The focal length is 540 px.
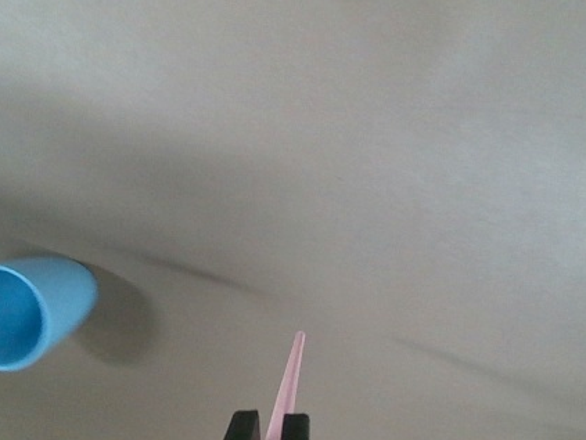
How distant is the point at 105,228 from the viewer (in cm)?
48.0

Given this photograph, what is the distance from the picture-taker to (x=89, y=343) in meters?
0.49

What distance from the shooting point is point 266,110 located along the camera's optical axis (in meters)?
0.45

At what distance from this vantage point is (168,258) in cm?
47.6

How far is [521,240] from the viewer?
0.44m

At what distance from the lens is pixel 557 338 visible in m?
0.45

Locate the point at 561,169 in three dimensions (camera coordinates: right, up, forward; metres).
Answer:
(0.219, 0.041, 0.433)

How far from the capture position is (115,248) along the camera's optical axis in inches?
18.92

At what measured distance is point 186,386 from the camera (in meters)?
0.49

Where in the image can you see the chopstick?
(279, 429)

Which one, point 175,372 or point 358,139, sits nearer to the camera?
point 358,139

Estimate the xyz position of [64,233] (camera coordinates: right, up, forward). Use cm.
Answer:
(-20.5, -1.2, 48.4)

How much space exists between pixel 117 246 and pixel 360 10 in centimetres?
29.0

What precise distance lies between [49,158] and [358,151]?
0.889 feet

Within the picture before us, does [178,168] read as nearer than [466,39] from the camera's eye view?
No

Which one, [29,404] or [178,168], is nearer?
[178,168]

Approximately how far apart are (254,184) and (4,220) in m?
0.23

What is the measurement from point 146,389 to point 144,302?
0.08m
